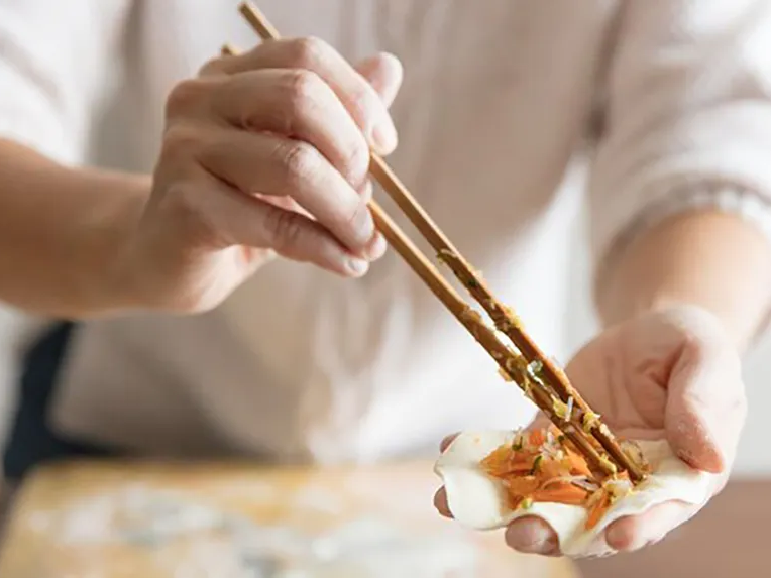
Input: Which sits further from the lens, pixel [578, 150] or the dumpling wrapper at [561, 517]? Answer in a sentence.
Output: Looking at the dumpling wrapper at [561, 517] and pixel [578, 150], the one further back is pixel [578, 150].
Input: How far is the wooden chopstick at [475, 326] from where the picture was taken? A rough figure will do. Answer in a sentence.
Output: In camera coordinates, the wooden chopstick at [475, 326] has a depth of 64cm.
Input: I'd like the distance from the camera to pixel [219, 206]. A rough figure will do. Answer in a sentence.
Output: The camera depth at pixel [219, 206] is 66cm.
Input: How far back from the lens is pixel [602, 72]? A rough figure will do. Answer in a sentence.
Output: The camera depth at pixel [602, 72] is 90cm.
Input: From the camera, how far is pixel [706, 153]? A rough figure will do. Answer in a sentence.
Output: The camera sees pixel [706, 153] at a depth of 82cm.
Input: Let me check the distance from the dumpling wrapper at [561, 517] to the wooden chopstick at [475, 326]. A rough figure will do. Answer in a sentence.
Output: distance from the dumpling wrapper at [561, 517] to the wooden chopstick at [475, 326] is roughly 7cm
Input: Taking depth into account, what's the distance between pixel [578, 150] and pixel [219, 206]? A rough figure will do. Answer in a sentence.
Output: The distance of pixel [578, 150] from pixel [219, 206] is about 30cm.
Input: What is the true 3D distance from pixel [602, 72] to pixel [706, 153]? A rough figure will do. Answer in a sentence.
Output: The segment joining pixel [602, 72] and pixel [706, 153] has a length of 10cm.
